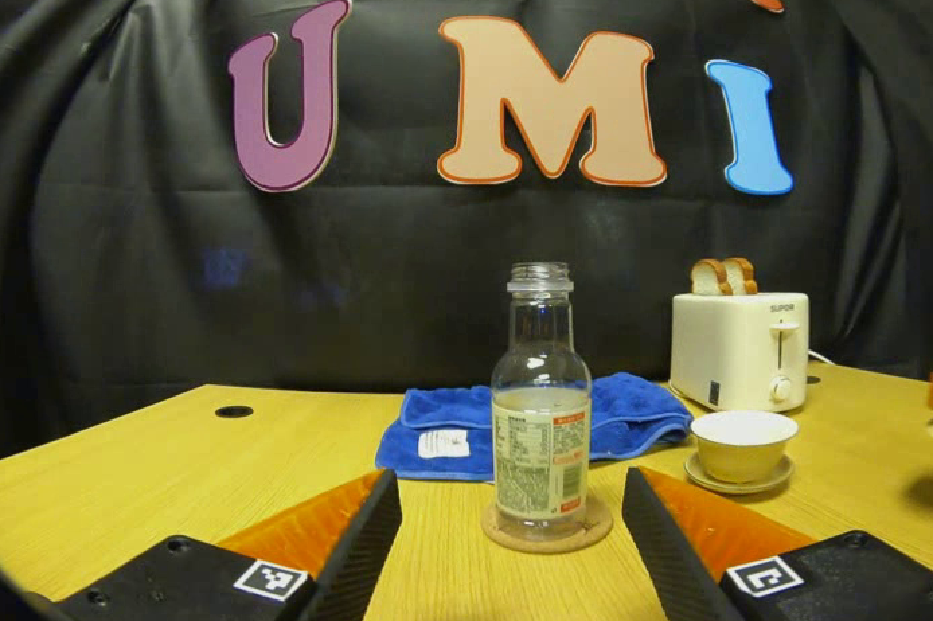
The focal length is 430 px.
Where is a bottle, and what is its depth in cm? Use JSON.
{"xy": [538, 386], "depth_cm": 24.3}
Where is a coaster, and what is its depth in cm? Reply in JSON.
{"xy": [597, 518], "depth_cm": 27.6}
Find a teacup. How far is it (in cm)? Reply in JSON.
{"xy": [741, 437], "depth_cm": 29.8}
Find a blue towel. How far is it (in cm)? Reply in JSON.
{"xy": [436, 444], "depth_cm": 43.5}
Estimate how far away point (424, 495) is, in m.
0.329
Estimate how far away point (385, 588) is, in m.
0.197
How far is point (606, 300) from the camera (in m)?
0.624
